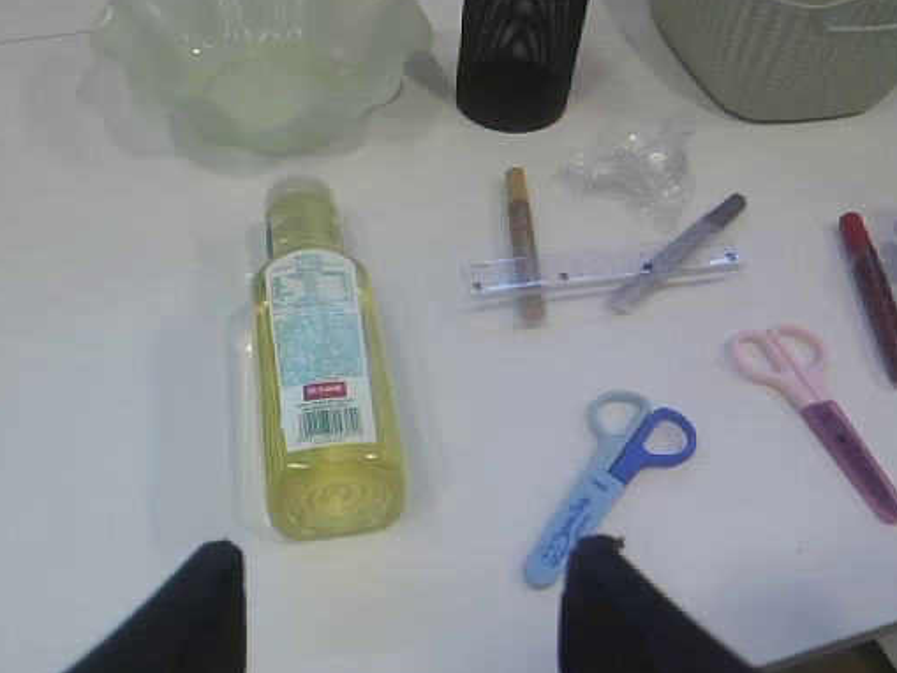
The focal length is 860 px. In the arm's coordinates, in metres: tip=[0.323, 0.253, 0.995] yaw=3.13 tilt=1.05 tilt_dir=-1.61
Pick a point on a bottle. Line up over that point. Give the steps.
Bottle: pixel (319, 384)
Where the gripper would land: below the picture
Error right in the picture ~ -0.023 m
Error up in the picture ~ 0.178 m
Picture right, in the arm's axes = (cos(yaw), sin(yaw)) = (cos(3.13), sin(3.13)) = (-1.000, 0.012)
Picture up, in the arm's axes = (-sin(yaw), cos(yaw)) = (-0.012, -1.000)
Move = error right * picture right + error up * picture up = -0.023 * (-1.000, 0.012) + 0.178 * (-0.012, -1.000) = (0.021, -0.178) m
Goal = tip + move = (0.323, 0.253) + (0.021, -0.178) = (0.344, 0.075) m
Distance to move = sqrt(0.021**2 + (-0.178)**2) = 0.179 m
Lined up to begin with (within 0.02 m)? 0.179 >= 0.02, so no
